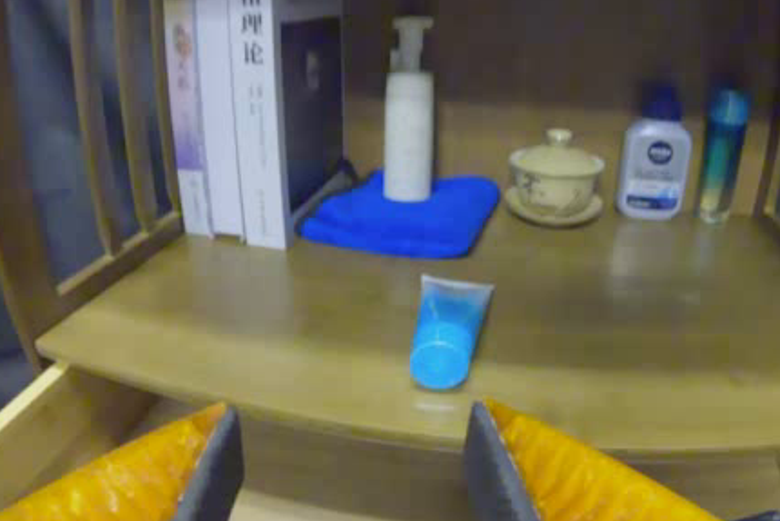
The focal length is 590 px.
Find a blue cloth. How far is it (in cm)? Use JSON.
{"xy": [403, 218], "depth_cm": 47.1}
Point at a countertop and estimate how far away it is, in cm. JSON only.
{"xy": [643, 338], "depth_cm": 31.0}
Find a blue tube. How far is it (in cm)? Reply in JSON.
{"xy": [447, 331], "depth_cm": 28.9}
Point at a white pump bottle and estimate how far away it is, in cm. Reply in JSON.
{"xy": [409, 111], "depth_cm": 50.4}
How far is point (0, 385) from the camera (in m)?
1.108
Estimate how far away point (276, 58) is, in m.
0.410
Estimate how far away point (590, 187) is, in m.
0.468
